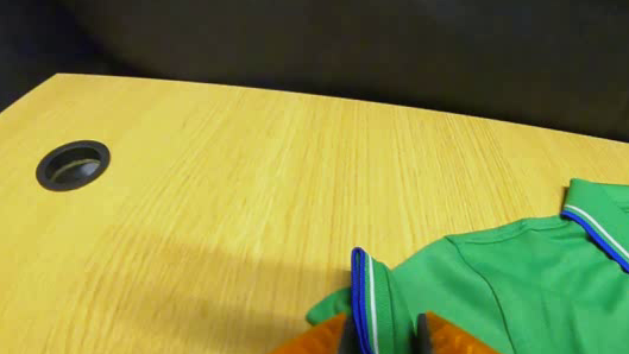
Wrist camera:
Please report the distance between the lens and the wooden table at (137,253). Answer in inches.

6.4 inches

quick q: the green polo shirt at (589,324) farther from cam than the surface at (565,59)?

no

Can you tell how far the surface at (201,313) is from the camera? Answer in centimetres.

14.1 centimetres

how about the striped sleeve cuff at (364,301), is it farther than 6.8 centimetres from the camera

yes

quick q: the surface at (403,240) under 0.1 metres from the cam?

no

